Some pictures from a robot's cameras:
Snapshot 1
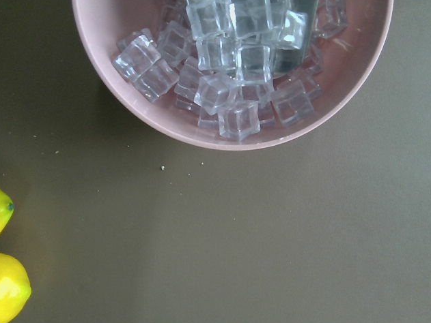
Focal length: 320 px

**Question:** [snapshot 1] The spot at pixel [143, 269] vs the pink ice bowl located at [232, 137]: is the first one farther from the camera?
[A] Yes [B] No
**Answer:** A

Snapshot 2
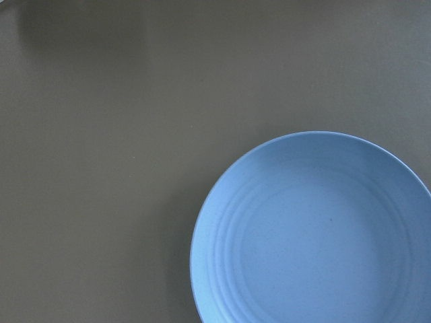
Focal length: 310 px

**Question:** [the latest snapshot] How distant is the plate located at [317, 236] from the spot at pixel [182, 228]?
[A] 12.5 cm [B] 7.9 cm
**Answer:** A

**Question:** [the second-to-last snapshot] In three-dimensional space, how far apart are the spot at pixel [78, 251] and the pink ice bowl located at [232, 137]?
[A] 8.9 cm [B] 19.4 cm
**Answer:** B

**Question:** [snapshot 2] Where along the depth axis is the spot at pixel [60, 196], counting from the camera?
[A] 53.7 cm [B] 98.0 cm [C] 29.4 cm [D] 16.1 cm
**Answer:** C

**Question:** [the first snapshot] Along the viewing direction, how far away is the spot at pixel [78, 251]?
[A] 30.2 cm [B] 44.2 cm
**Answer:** A

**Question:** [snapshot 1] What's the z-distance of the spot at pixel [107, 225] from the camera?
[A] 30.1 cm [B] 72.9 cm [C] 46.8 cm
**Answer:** A

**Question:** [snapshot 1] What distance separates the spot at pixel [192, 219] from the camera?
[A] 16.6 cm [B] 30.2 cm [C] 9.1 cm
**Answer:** B

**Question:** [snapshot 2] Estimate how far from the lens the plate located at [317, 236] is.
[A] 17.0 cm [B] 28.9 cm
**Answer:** B

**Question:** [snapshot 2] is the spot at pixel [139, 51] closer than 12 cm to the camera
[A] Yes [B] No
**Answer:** B

